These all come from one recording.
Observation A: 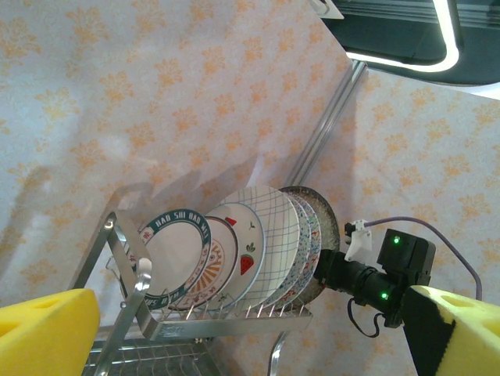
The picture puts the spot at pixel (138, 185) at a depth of 61.2cm.
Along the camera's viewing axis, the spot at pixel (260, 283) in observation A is 52.8cm out.
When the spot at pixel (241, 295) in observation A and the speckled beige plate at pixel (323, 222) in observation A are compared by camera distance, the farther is the speckled beige plate at pixel (323, 222) in observation A.
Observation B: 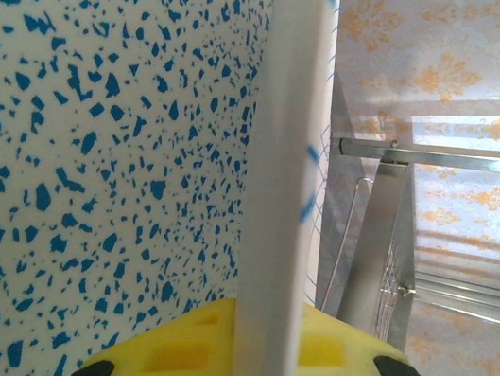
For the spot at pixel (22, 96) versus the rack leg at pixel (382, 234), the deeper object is the rack leg at pixel (382, 234).
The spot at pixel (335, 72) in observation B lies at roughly 36.9cm from the camera.
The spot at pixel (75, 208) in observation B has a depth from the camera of 10.5cm.
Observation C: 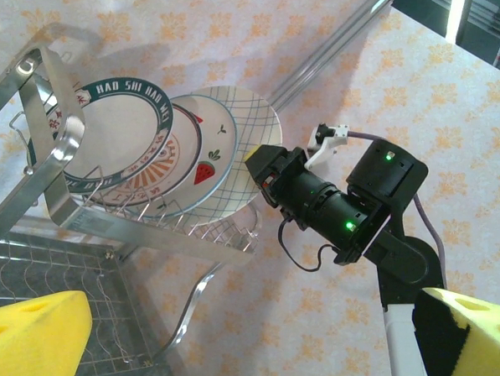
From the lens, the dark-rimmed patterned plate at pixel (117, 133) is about 40.2cm away.
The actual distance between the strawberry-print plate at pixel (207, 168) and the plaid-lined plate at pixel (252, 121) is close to 10.7cm.
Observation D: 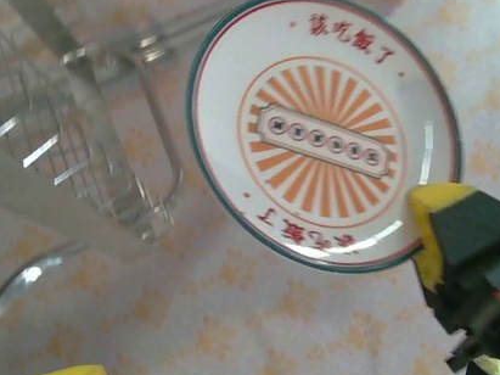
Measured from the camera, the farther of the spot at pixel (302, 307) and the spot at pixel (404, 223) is the spot at pixel (302, 307).
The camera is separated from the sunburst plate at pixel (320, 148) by 29.2cm.
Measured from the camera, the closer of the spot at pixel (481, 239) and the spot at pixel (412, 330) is the spot at pixel (481, 239).
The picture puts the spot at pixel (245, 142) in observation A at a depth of 74.0cm.
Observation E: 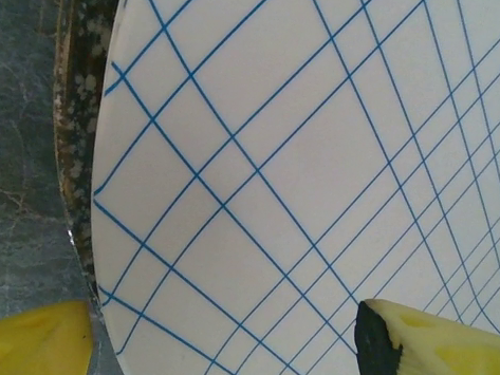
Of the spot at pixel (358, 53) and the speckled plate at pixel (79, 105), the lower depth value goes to the speckled plate at pixel (79, 105).
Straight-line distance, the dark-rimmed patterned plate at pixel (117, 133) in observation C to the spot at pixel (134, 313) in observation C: 47.7cm.
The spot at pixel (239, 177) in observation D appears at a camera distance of 26.7cm.
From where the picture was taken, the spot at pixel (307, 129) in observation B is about 6.3cm away.
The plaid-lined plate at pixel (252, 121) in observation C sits 49.7cm from the camera.
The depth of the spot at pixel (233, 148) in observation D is 27.2cm.
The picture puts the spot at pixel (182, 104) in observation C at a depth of 50.6cm.
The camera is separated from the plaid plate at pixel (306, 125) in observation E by 12.4cm.
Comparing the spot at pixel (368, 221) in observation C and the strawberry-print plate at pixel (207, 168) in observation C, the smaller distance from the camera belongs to the spot at pixel (368, 221) in observation C.
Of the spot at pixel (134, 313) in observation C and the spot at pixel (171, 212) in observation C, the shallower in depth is the spot at pixel (171, 212) in observation C.
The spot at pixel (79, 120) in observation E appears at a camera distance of 8.1cm.
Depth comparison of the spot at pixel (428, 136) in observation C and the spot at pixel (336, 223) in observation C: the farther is the spot at pixel (428, 136) in observation C.
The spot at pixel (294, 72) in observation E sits 11.4cm from the camera.
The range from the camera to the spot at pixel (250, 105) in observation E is 11.0cm.
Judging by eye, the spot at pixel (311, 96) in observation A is 80.9cm from the camera.
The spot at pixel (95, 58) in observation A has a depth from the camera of 46.3cm.
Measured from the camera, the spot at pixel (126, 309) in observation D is 64.4cm away.
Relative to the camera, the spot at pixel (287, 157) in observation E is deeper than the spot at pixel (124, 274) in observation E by 2.2cm.
